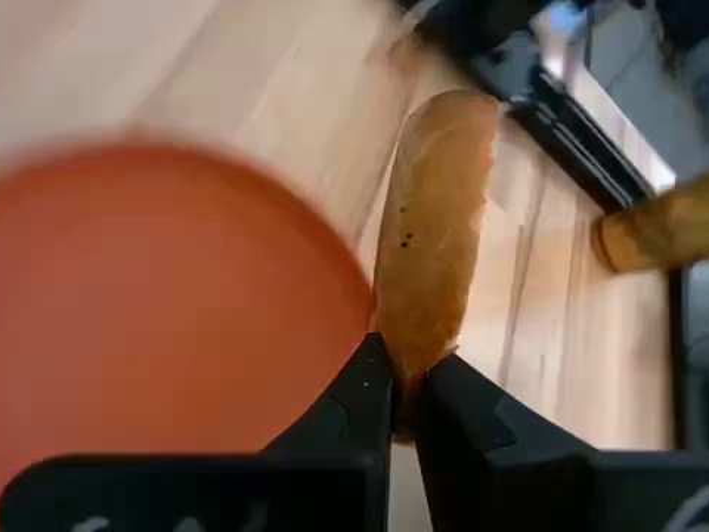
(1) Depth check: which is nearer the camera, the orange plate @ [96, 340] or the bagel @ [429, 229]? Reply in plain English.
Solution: Of the orange plate @ [96, 340] and the bagel @ [429, 229], the camera is closer to the bagel.
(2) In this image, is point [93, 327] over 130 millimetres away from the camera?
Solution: yes
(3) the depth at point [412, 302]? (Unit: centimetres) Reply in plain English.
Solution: Point [412, 302] lies at roughly 9.2 centimetres from the camera.
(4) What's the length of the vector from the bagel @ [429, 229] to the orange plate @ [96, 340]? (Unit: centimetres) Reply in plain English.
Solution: distance from the bagel @ [429, 229] to the orange plate @ [96, 340] is roughly 14.7 centimetres
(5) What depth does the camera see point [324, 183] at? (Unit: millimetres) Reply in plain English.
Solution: In this image, the depth of point [324, 183] is roughly 285 millimetres.
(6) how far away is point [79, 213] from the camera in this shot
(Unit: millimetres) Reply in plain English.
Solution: From the viewpoint of this photo, point [79, 213] is 186 millimetres away.
